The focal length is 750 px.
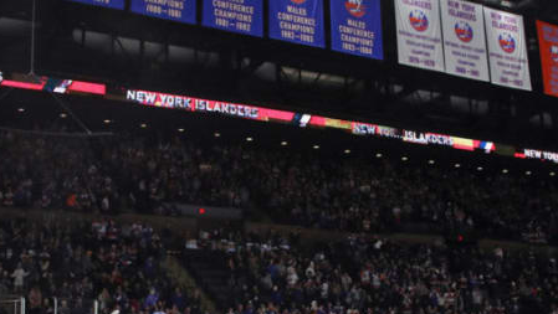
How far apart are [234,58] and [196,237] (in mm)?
6804

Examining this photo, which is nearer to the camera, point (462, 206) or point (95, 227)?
point (95, 227)

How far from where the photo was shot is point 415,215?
33.0 meters

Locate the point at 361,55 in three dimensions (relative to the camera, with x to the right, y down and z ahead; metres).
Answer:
(2.26, -2.80, 20.52)

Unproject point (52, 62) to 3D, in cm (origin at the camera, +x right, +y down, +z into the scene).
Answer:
(-749, -313, 2521)

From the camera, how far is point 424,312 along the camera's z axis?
27.5 metres

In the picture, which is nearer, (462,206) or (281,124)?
(281,124)

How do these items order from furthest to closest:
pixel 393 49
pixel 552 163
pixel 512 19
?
pixel 552 163
pixel 393 49
pixel 512 19

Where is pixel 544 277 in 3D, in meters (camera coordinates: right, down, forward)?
(12.06, 5.47, 33.44)

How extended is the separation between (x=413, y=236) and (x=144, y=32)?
14.7m

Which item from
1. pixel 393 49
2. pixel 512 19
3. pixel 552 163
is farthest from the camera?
pixel 552 163

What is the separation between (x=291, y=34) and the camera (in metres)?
19.8

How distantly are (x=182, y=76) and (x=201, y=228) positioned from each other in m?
5.71

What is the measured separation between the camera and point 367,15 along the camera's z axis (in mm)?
21041

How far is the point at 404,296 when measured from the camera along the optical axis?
89.3 feet

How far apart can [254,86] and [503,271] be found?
44.9ft

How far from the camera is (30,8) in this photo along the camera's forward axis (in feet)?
73.4

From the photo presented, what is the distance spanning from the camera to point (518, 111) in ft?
113

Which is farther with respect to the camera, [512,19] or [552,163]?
[552,163]

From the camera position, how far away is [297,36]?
780 inches

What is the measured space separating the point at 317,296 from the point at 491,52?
9.88 meters

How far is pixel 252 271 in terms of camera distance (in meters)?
25.5

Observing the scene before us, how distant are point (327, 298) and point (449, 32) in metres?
9.94
